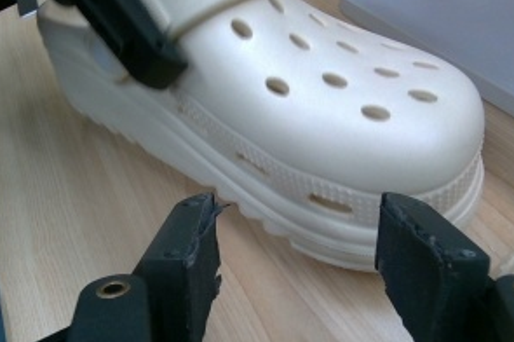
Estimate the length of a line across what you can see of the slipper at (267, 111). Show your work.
True size ~ 22.1 cm
Opposite edges: (38, 13), (475, 200)
Size in pixels = sqrt((475 - 38)**2 + (200 - 13)**2) = 475 px
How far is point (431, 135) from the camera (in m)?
0.134
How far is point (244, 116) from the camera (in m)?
0.146
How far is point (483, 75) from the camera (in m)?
0.212
